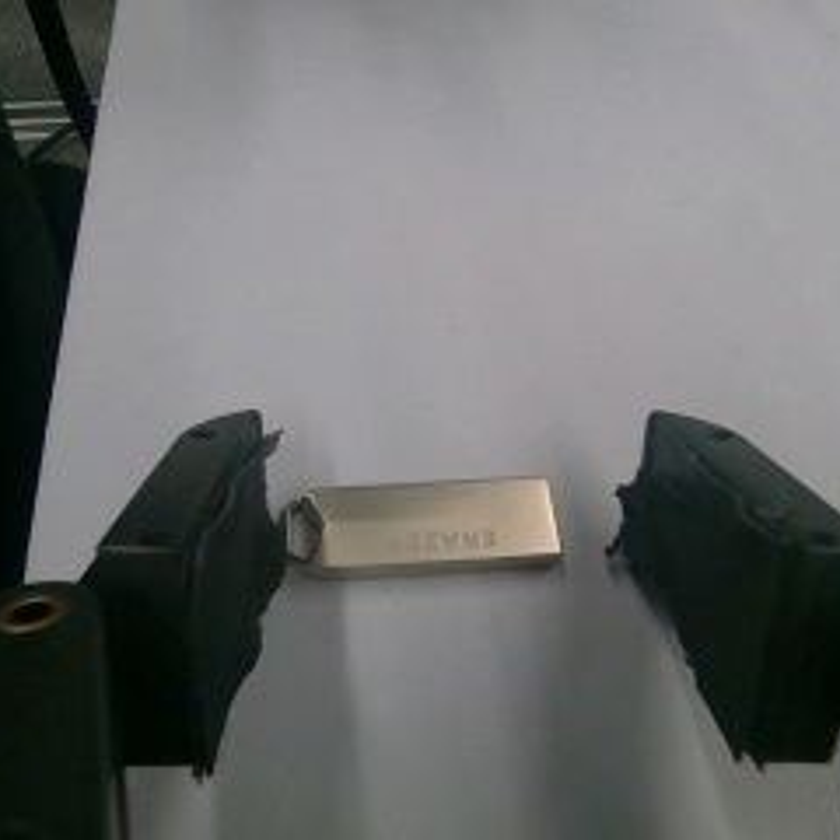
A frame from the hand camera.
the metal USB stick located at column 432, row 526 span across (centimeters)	1.2
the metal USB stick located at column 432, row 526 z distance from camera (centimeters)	10.8
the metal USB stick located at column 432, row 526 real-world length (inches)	1.5
